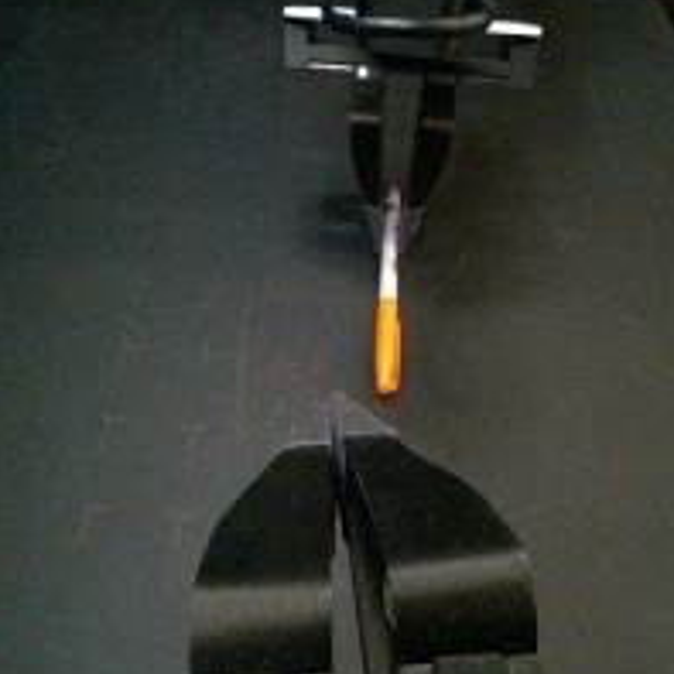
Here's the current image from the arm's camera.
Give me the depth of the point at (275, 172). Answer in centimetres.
39.7 centimetres.
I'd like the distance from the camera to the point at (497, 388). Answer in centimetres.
31.2 centimetres.
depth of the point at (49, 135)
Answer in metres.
0.407 metres.
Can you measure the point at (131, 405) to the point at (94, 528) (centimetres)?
5.6 centimetres.
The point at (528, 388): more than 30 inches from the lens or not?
No.
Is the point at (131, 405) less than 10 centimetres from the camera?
No.
